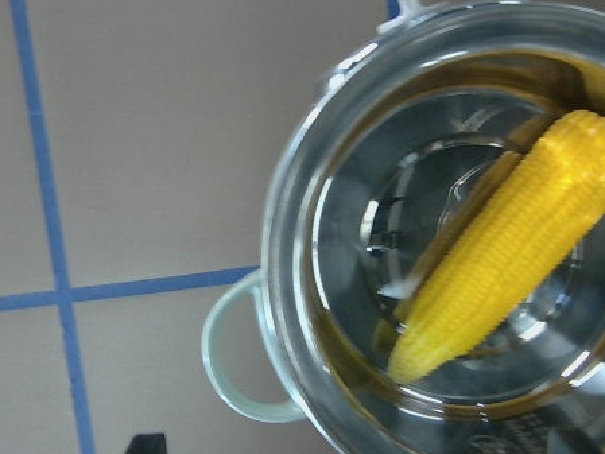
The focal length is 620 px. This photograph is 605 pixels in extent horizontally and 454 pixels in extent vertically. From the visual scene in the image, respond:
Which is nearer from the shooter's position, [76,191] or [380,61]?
[380,61]

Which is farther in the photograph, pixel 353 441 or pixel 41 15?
pixel 41 15

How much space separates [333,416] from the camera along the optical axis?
0.29m

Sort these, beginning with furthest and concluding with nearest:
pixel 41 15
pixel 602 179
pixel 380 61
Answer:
pixel 41 15, pixel 602 179, pixel 380 61

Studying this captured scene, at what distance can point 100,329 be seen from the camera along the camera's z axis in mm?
418

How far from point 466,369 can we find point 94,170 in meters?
0.26

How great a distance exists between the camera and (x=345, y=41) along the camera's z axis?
0.40 meters

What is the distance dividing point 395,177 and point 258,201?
94mm

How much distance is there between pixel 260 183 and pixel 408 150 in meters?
0.10

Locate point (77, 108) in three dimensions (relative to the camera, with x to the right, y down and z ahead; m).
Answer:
(-0.146, -0.077, 0.404)

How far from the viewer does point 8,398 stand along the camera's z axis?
1.384 feet

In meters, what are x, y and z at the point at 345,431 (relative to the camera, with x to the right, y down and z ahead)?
(0.020, 0.096, 0.295)

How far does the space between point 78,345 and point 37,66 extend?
185 millimetres

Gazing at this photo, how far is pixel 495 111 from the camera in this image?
349 mm

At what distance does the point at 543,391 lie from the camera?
0.34m

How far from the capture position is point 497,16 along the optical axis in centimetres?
27.4

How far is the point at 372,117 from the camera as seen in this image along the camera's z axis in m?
0.32

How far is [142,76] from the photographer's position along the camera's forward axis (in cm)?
40.2

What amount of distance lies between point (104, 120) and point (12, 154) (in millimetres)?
64

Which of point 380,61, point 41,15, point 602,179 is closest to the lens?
point 380,61

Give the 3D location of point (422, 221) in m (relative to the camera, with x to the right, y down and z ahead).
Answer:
(0.073, -0.003, 0.380)

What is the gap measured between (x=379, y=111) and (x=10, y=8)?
254 mm

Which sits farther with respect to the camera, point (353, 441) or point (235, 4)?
point (235, 4)
